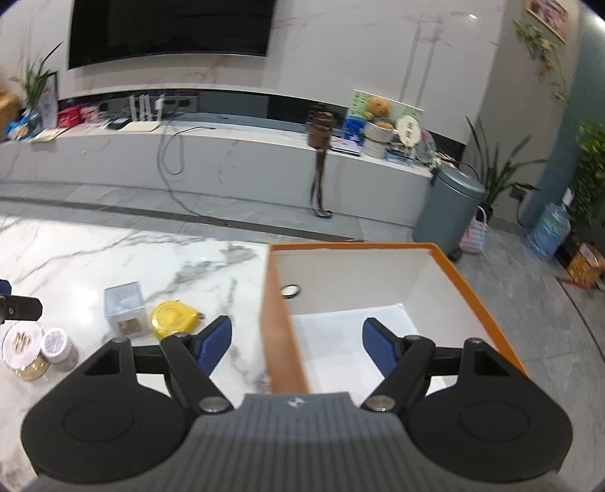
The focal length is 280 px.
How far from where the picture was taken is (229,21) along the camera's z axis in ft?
3.006

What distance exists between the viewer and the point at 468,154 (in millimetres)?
1397

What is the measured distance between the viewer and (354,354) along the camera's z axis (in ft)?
1.043

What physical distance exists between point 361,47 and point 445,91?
0.506m

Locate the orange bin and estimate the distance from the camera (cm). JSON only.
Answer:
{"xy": [455, 277], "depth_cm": 29.0}

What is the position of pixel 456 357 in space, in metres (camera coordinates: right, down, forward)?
(0.053, 0.035, 0.081)

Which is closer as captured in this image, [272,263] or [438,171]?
[272,263]

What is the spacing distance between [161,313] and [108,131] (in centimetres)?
135.9

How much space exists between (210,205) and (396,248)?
1106mm

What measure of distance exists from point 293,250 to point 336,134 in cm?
129.9

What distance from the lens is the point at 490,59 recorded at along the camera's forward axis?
1002mm

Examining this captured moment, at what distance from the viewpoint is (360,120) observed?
4.254 ft

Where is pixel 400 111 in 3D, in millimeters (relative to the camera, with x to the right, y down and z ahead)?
(522, -737, 1255)

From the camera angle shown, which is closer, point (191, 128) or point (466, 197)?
point (466, 197)

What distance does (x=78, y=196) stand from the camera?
115.6cm

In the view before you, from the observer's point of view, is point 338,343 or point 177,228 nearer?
point 338,343

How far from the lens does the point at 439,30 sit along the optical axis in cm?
96.1

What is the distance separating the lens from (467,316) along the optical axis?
0.271m
